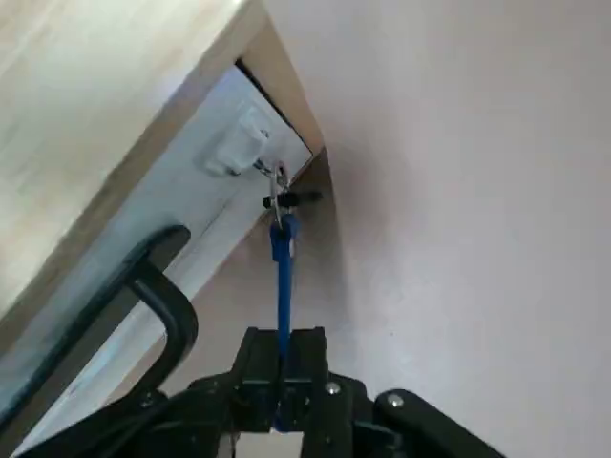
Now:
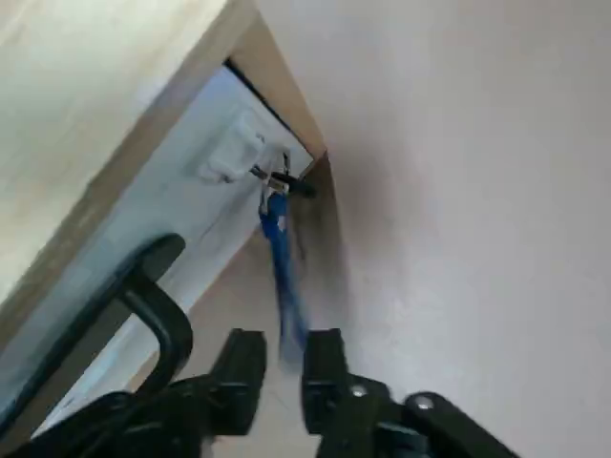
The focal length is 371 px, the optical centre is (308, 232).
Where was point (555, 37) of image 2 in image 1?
[546, 39]
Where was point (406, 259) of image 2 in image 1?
[400, 253]
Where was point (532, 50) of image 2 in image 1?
[524, 51]
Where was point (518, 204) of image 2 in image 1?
[509, 201]
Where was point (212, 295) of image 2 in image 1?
[210, 287]
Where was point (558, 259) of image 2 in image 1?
[547, 254]
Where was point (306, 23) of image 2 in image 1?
[305, 21]
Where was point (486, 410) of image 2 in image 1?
[476, 400]
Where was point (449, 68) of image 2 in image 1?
[444, 67]
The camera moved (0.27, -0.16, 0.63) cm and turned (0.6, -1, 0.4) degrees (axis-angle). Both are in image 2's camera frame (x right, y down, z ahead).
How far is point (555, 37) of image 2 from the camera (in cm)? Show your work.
Match in image 1: (546, 39)
Lens distortion: small
Corrected for the turn = (546, 39) rotated by (-0.6, 1, -0.4) degrees = (553, 40)
Shift in y = 40 - 37 = 3 px, too small to triangulate
Estimated depth ~ 24.9 cm
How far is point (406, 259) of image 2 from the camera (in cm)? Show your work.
Match in image 1: (400, 253)
Lens distortion: small
Corrected for the turn = (400, 253) rotated by (-0.6, 1, -0.4) degrees = (407, 256)
Shift in y = 256 - 259 = -3 px, too small to triangulate
Estimated depth ~ 27.3 cm
